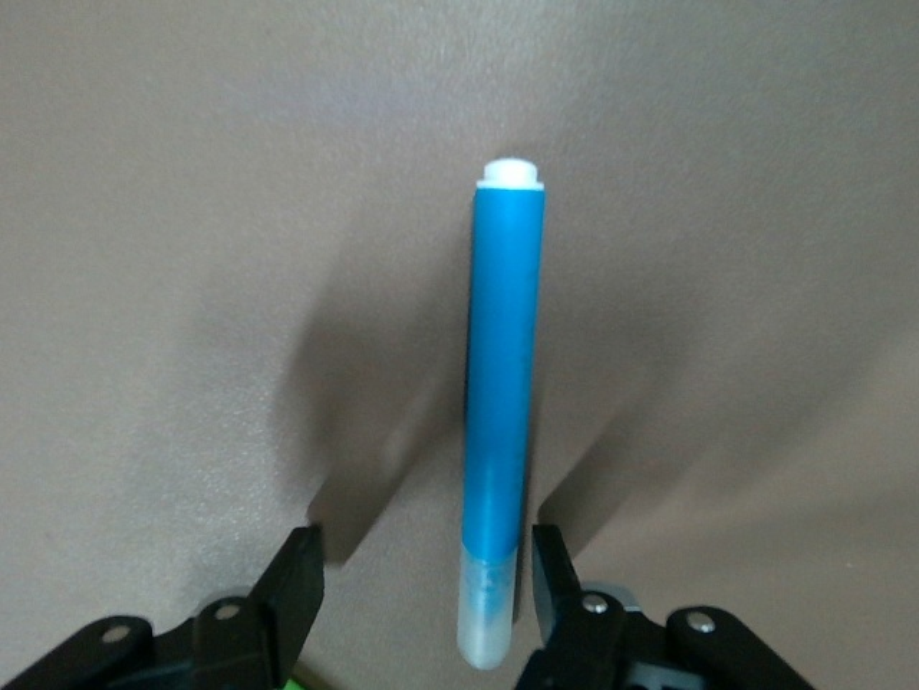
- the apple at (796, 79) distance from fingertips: No apple visible.
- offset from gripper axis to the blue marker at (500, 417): Right by 0.020 m, up by 0.046 m.
